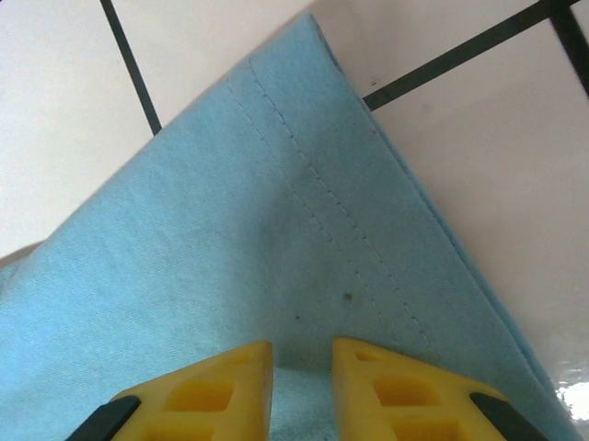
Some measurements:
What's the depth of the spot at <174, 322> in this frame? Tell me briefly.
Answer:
Roughly 4.5in from the viewpoint.
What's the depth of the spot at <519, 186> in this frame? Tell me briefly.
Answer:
Roughly 3.1in from the viewpoint.
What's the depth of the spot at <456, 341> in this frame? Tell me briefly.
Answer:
Roughly 3.4in from the viewpoint.
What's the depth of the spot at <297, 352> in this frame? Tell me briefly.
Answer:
Roughly 4.0in from the viewpoint.
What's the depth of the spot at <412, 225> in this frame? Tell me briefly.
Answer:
Roughly 3.5in from the viewpoint.
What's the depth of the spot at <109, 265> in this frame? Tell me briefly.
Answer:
Roughly 4.8in from the viewpoint.
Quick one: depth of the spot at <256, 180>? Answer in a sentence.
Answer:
It's 4.0in away.
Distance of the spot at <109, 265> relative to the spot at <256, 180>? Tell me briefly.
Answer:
Close to 2.4in.
